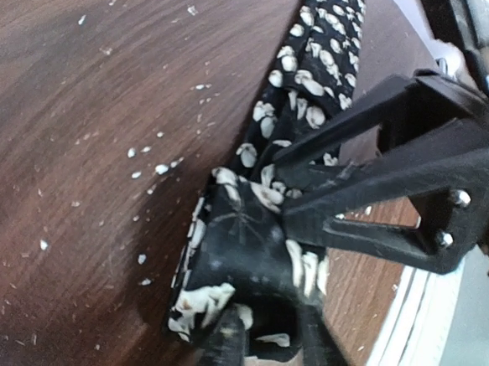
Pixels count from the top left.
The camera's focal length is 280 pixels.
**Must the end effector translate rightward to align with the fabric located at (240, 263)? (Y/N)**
N

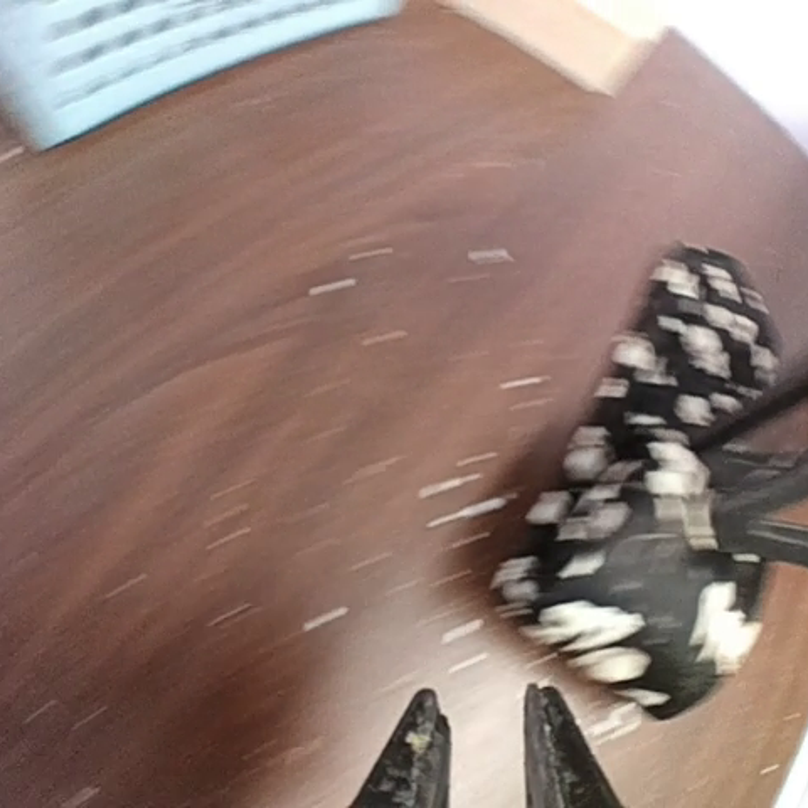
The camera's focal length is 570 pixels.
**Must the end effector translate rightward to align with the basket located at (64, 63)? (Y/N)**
N

